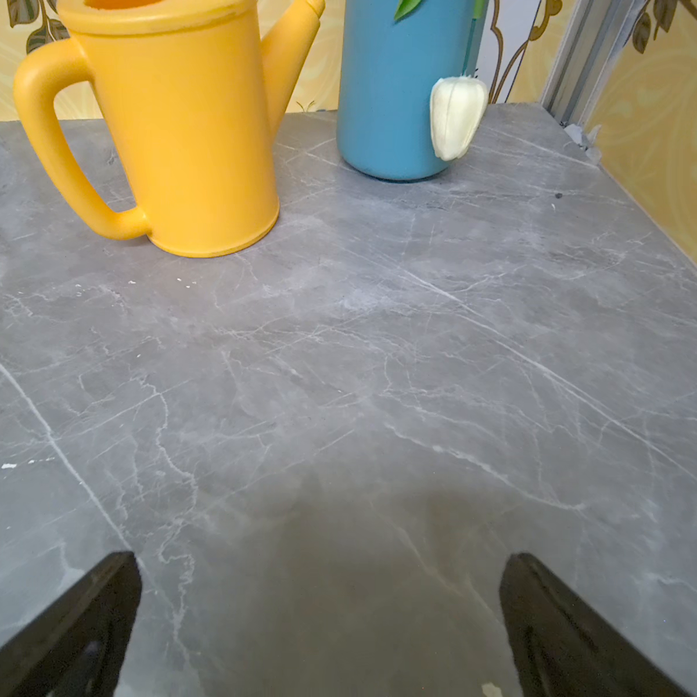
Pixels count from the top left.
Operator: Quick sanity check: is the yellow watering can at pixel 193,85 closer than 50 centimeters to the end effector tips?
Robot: yes
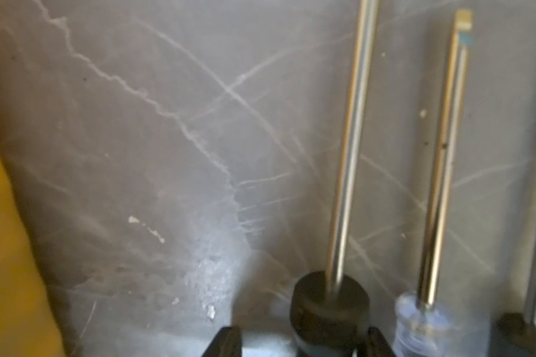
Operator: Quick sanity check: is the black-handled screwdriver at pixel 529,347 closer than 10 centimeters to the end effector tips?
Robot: yes
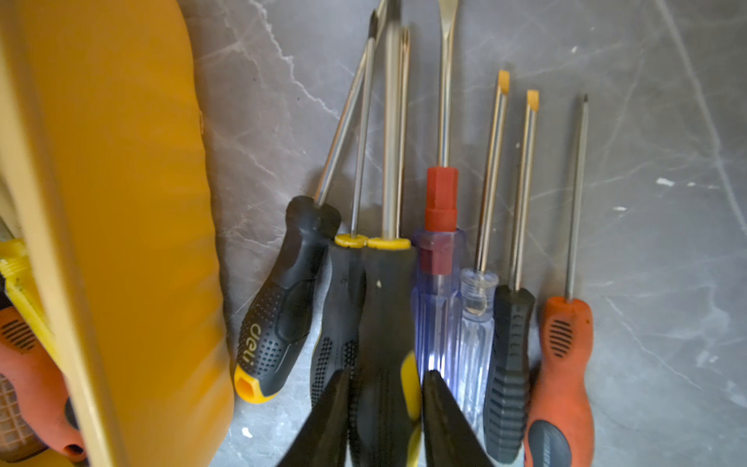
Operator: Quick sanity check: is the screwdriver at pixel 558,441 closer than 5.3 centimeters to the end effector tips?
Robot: no
